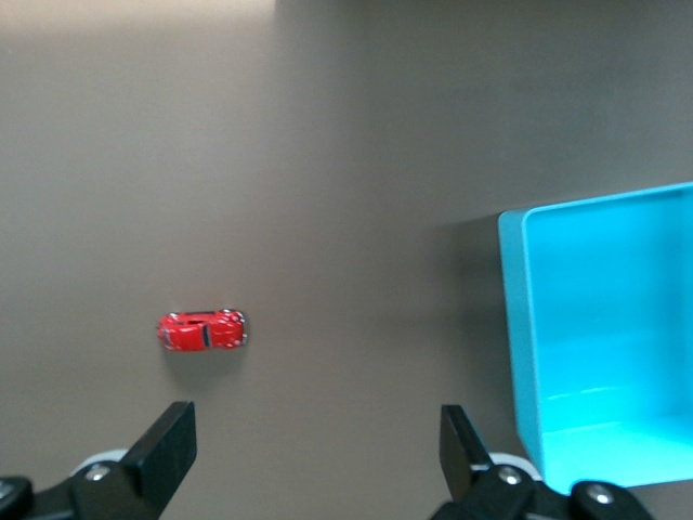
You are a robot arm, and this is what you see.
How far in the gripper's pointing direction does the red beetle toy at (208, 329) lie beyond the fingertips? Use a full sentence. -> The approach-axis offset between the TCP and the red beetle toy at (208, 329) is 292mm.
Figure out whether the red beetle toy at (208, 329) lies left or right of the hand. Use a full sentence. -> From the hand's current position, the red beetle toy at (208, 329) is to the left.
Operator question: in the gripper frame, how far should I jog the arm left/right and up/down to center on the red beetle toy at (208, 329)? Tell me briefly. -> Move the gripper 141mm to the left and 49mm down.
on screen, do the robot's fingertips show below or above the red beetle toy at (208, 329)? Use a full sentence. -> The robot's fingertips appear below the red beetle toy at (208, 329) in the photo.
